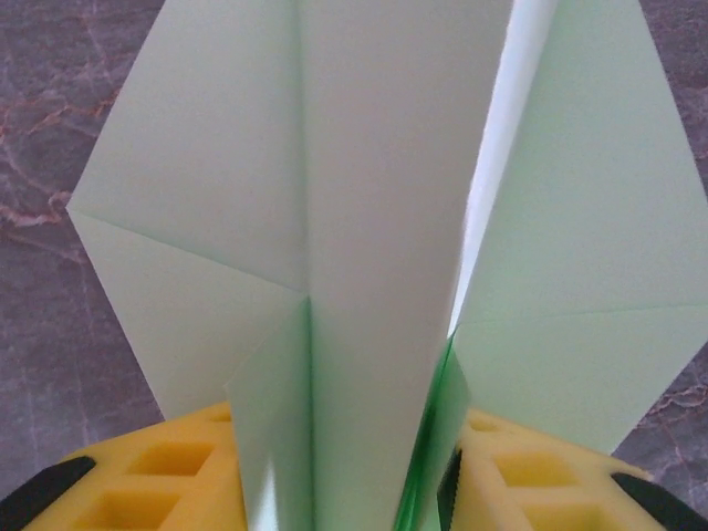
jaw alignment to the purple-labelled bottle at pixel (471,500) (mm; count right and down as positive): not in frame
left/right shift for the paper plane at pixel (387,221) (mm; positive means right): +7
